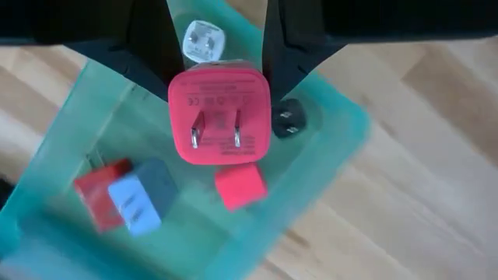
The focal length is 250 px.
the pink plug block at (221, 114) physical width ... 3 centimetres
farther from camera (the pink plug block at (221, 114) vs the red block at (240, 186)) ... the red block
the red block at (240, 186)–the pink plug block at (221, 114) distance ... 14 centimetres
